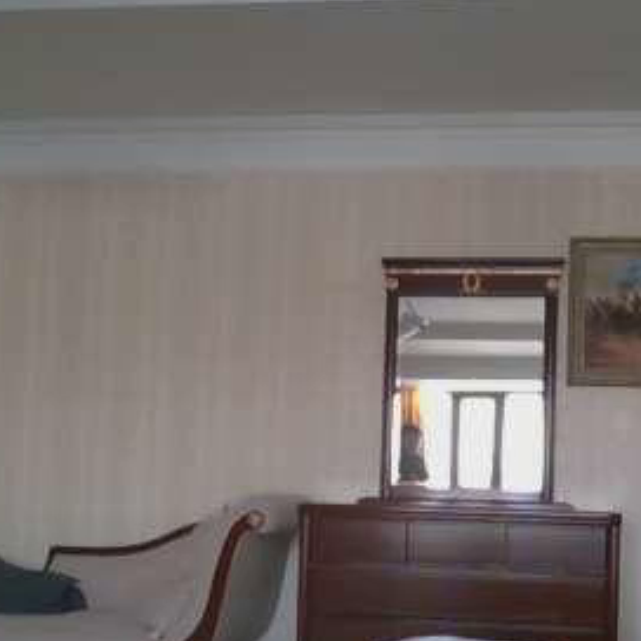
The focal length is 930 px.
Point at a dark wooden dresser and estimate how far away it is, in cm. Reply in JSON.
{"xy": [390, 571], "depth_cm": 321.4}
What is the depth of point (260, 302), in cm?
374.6
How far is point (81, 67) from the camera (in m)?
3.324
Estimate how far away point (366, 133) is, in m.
3.727
